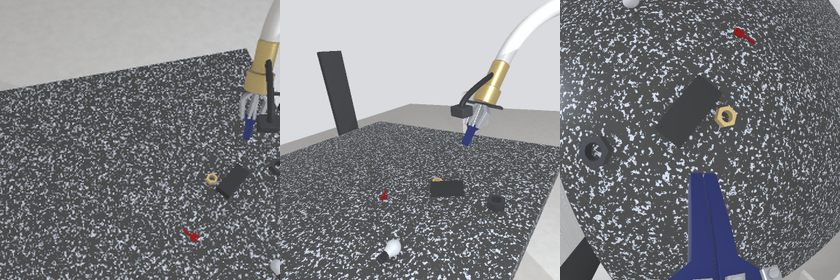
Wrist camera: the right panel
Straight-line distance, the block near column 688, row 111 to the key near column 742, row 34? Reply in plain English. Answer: The block near column 688, row 111 and the key near column 742, row 34 are 18.0 cm apart.
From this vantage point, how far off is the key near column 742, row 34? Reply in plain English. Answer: The key near column 742, row 34 is at a depth of 23.2 cm.
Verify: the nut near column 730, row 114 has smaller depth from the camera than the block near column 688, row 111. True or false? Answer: false
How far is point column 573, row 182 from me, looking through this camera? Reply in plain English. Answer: The camera sees point column 573, row 182 at a depth of 17.4 cm.
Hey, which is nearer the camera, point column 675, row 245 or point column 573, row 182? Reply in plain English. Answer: Between point column 573, row 182 and point column 675, row 245, the nearer to the camera turns out to be point column 573, row 182.
